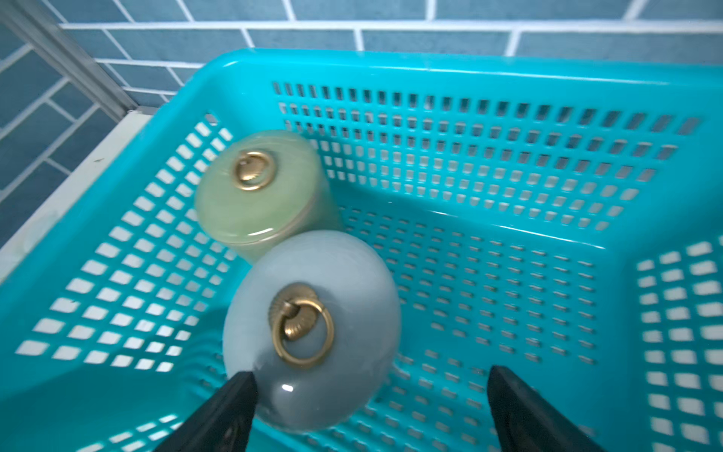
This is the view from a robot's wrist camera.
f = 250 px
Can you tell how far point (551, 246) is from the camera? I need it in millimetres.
200 millimetres
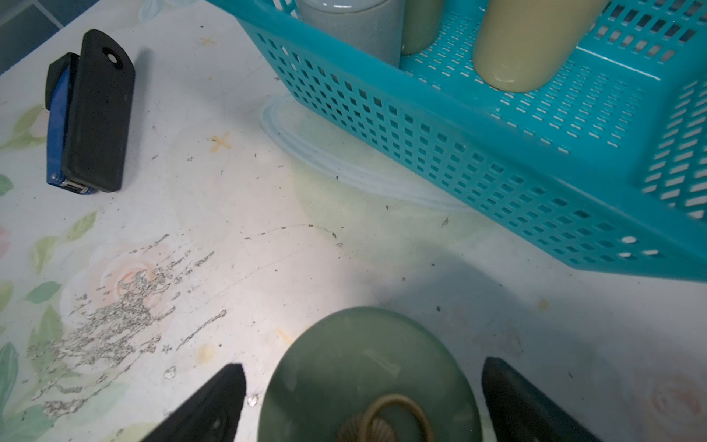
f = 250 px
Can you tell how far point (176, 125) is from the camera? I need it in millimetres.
250 millimetres
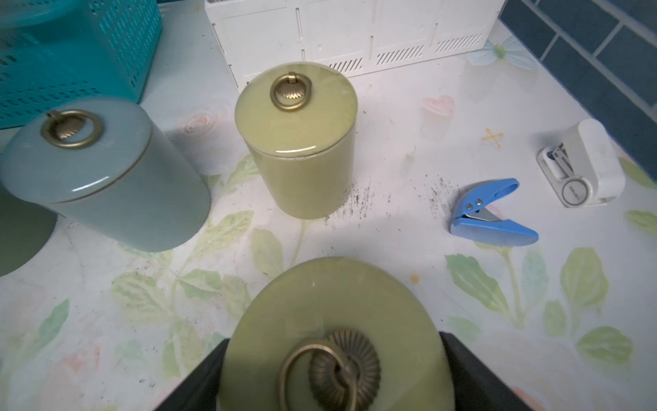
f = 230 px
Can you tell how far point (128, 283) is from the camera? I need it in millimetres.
193 millimetres
